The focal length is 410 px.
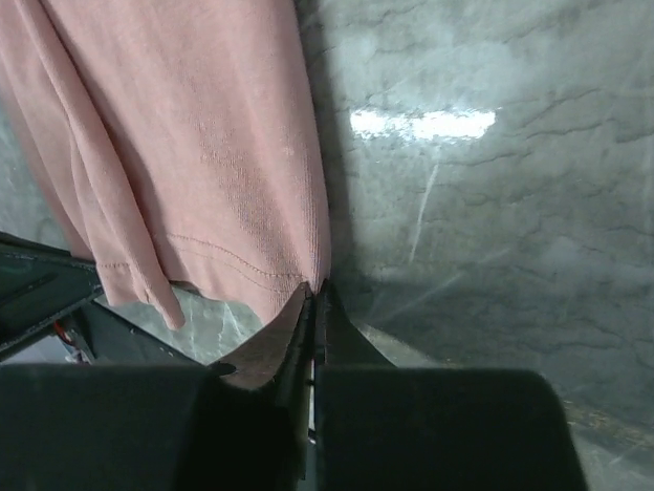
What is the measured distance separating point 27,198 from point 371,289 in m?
0.333

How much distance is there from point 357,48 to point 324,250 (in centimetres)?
6.2

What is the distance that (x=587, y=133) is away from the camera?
0.257ft

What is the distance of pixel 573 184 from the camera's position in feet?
0.276

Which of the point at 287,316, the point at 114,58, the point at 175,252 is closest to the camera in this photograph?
the point at 287,316

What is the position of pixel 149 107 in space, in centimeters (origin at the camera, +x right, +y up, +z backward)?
(-6.8, 5.3, -15.8)

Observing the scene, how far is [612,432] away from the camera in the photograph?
0.106 m

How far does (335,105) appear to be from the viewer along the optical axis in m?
0.111

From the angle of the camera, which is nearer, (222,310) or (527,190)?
(527,190)

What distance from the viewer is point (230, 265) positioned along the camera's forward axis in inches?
6.89

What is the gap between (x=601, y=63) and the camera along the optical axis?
7.2 centimetres

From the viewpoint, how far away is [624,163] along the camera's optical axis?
77 mm

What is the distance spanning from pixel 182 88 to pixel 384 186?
0.264ft

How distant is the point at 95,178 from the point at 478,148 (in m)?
0.168

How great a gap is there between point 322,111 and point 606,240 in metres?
0.076

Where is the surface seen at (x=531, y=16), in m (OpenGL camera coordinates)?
(0.038, 0.043, -0.075)

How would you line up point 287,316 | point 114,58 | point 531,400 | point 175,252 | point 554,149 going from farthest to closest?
point 175,252, point 114,58, point 287,316, point 554,149, point 531,400

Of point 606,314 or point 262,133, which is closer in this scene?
point 606,314

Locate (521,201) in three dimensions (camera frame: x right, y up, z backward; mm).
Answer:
(44, 10, -93)

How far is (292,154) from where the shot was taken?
122 mm

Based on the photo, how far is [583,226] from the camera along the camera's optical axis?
0.087 metres

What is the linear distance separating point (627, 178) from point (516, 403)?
6.8 centimetres
